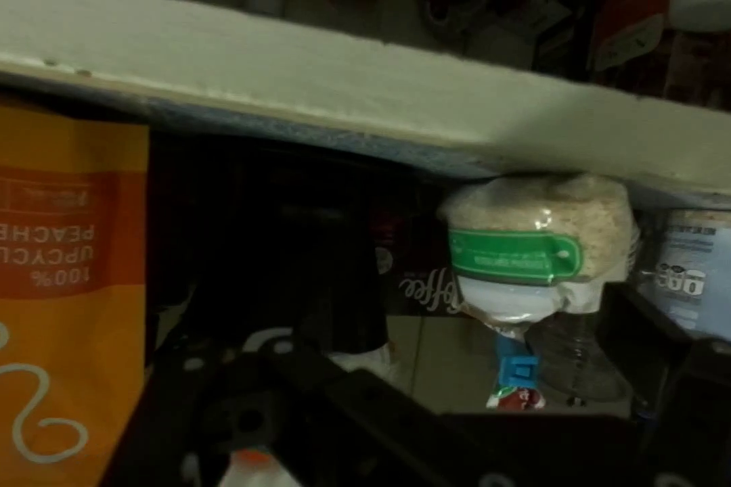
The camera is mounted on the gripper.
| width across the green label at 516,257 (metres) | 0.020 |
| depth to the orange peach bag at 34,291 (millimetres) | 165 |
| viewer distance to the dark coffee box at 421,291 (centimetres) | 31.3 |
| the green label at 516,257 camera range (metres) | 0.185 |
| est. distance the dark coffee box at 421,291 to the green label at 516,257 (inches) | 5.2 |
